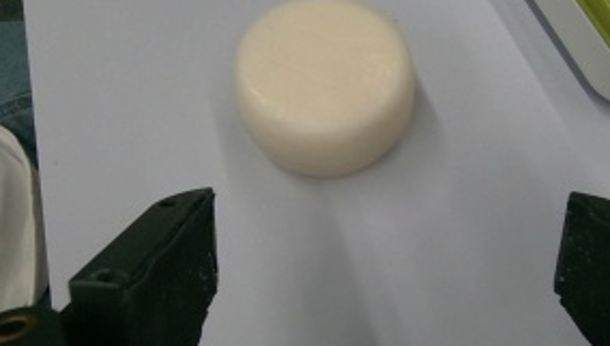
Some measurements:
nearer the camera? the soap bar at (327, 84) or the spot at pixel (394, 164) the soap bar at (327, 84)
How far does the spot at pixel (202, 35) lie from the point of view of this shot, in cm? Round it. about 21cm
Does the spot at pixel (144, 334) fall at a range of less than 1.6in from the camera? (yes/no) no
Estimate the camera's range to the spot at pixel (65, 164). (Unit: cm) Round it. about 19cm
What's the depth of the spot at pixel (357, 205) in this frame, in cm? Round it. about 17cm
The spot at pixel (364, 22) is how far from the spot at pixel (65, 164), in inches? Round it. about 5in
